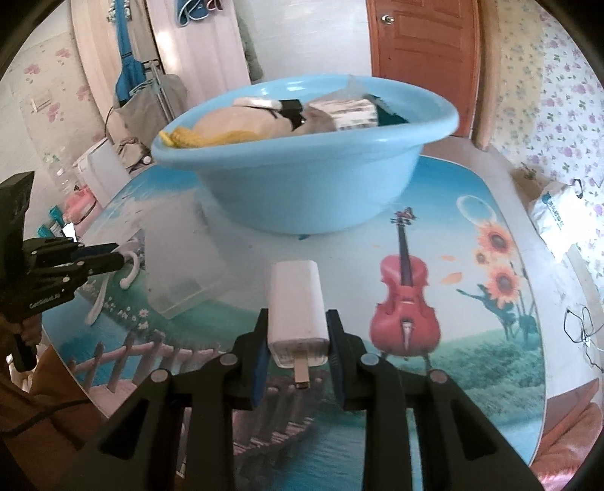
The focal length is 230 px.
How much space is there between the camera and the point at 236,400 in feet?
0.20

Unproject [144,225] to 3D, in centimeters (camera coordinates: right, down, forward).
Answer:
(-18.5, -3.6, 23.1)

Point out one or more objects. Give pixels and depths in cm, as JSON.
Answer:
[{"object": "blue basin", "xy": [302, 189], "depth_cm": 12.2}, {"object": "white charger", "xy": [296, 302], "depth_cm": 9.8}]

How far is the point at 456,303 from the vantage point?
12.6cm

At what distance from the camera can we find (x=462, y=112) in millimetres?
1202

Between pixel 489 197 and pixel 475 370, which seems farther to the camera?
pixel 489 197

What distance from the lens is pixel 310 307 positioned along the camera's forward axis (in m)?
0.10

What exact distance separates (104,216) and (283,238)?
32.8 cm

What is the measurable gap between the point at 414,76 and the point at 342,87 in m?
1.49

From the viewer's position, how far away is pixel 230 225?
20.1cm

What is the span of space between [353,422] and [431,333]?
6.9cm

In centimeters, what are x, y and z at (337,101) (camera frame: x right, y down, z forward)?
(2.4, -9.6, 12.0)

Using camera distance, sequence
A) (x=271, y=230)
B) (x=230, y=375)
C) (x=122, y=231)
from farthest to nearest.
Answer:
(x=122, y=231)
(x=271, y=230)
(x=230, y=375)

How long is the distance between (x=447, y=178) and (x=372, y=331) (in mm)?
199

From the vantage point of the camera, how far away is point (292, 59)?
1061 mm

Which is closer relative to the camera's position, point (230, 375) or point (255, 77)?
point (230, 375)

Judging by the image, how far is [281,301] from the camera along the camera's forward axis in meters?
0.10

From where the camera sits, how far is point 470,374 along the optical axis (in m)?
0.10
